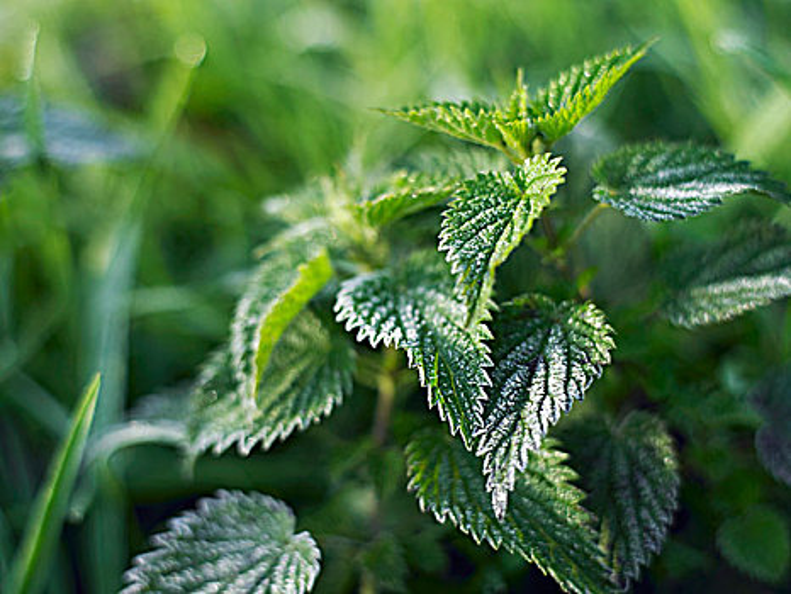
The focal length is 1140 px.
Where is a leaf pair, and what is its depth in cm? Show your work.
Pixel: (525, 109)
Opposite edges: (386, 112), (644, 55)
Span in pixels = √((644 − 386)² + (112 − 55)²) = 264 px
Physical span ≈ 6.1 cm
Distance from the camera = focal length × physical span / span in pixels = 1140 × 6.1 / 264 = 26.3 cm
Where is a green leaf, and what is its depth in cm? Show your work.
Pixel: (537, 381)
Opposite edges: (493, 506), (571, 302)
Span in pixels = √((571 − 493)² + (506 − 302)²) = 218 px
Physical span ≈ 4.8 cm
Distance from the camera = focal length × physical span / span in pixels = 1140 × 4.8 / 218 = 25.1 cm
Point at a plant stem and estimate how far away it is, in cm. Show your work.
Pixel: (384, 397)
Opposite edges: (377, 447), (391, 348)
Span in pixels = √((391 − 377)² + (447 − 348)²) = 100 px
Physical span ≈ 2.8 cm
Distance from the camera = focal length × physical span / span in pixels = 1140 × 2.8 / 100 = 31.9 cm
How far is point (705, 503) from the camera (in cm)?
31.6
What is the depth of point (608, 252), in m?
0.337
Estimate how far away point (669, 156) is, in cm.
27.6
